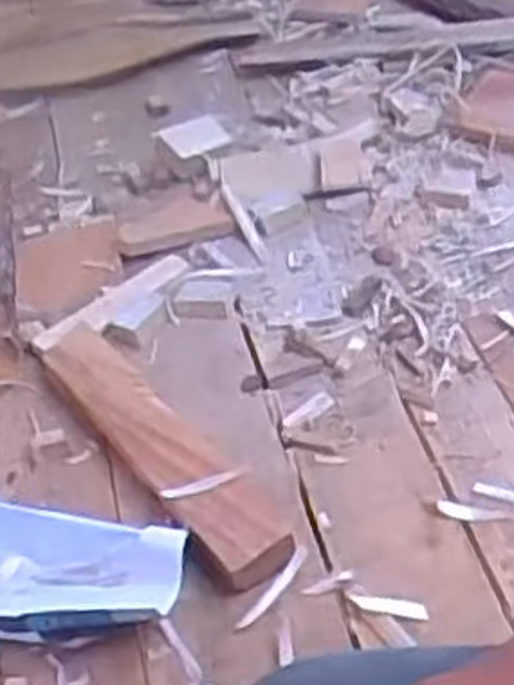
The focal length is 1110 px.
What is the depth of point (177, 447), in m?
0.778
